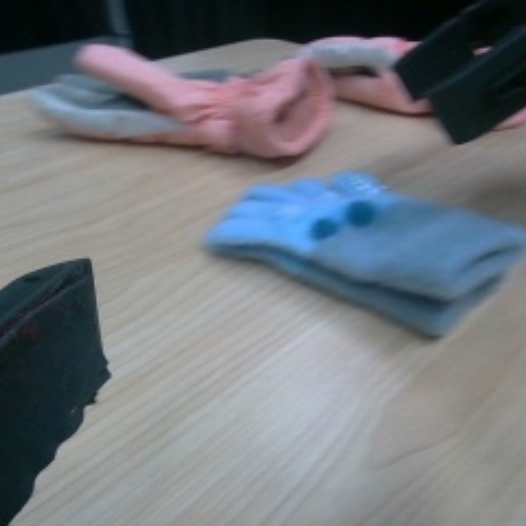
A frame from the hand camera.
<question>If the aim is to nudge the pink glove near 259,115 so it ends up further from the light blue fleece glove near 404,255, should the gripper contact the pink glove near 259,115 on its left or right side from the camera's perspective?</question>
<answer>right</answer>
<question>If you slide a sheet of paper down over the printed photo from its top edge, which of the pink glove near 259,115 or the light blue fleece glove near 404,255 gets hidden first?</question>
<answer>the pink glove</answer>
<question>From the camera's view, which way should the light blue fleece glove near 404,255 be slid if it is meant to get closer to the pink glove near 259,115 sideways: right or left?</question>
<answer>left</answer>
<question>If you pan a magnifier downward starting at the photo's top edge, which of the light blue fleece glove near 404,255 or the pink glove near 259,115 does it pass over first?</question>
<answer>the pink glove</answer>
